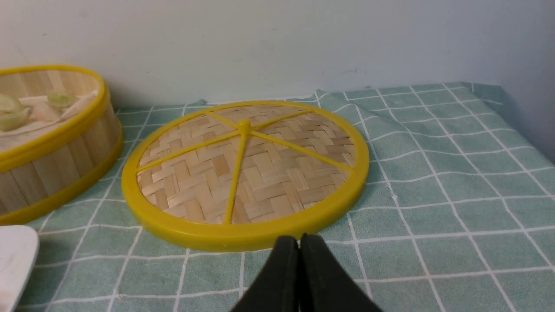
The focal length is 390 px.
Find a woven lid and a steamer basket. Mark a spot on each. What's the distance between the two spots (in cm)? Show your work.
Woven lid: pixel (245, 161), depth: about 37.8 cm
Steamer basket: pixel (60, 153), depth: about 37.5 cm
Gap across the image: about 17.5 cm
Depth gap = 37.8 - 37.5 = 0.3 cm
Distance = sqrt(gap across the image^2 + depth gap^2) = sqrt(17.5^2 + 0.3^2) = 17.5 cm
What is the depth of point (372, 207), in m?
0.358
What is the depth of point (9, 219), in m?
0.360
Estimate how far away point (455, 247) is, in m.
0.312
